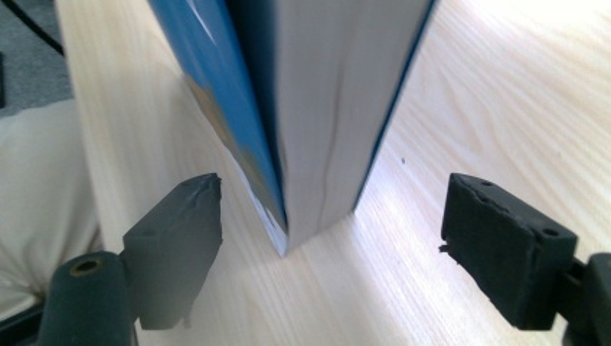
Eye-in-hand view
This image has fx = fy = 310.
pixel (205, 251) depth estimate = 8.1 cm
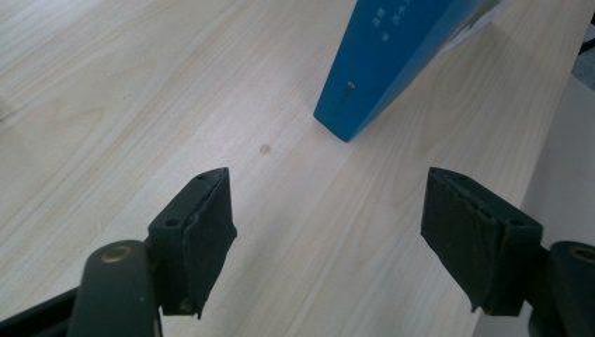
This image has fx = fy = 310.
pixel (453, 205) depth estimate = 7.2 cm
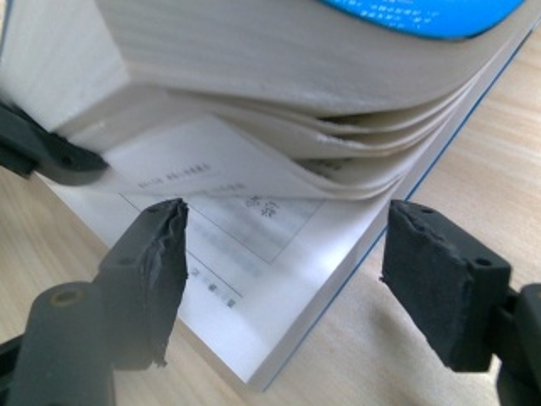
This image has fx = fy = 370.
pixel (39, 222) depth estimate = 16.6 cm
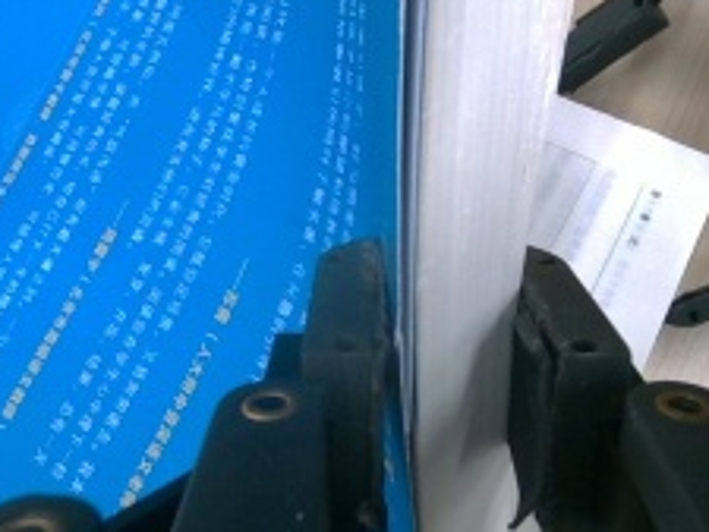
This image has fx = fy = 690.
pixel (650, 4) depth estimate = 19.6 cm
